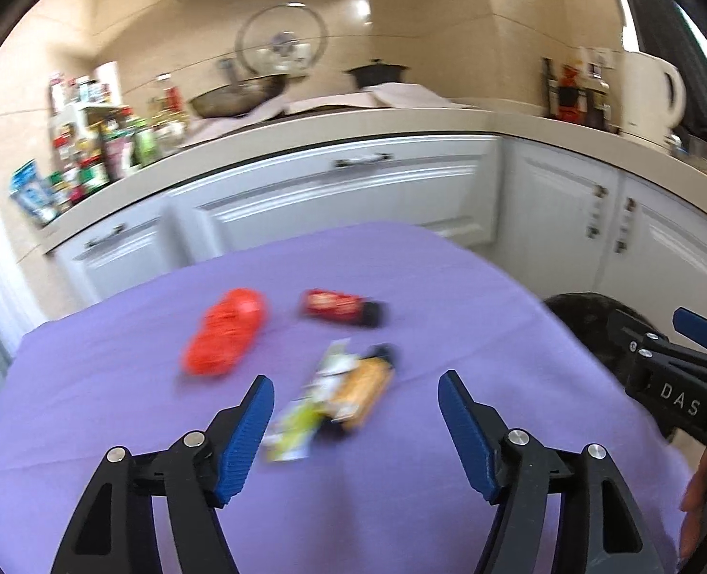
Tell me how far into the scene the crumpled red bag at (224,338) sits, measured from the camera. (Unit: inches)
8.1 inches
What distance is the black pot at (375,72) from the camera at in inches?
28.7 inches
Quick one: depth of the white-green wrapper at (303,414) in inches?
6.3 inches
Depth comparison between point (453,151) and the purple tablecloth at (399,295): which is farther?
point (453,151)
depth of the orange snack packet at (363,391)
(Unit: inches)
6.6 inches
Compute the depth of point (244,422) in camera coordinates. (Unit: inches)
3.2 inches
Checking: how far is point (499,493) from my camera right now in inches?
2.1 inches
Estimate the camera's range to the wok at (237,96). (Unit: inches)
23.9 inches
